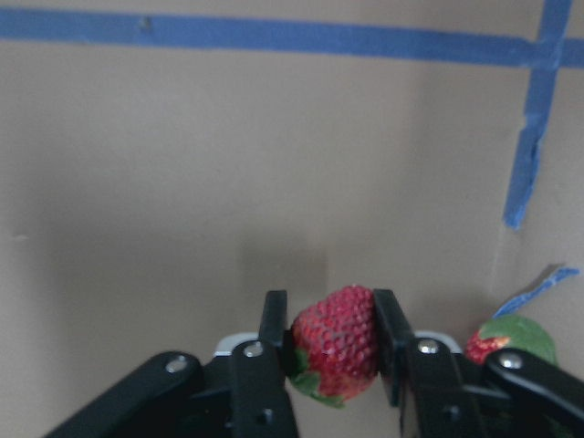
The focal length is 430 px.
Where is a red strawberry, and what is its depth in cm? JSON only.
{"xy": [333, 332], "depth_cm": 13.4}
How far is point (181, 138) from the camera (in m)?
0.150
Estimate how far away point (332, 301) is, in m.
0.147
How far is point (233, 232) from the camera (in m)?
0.160
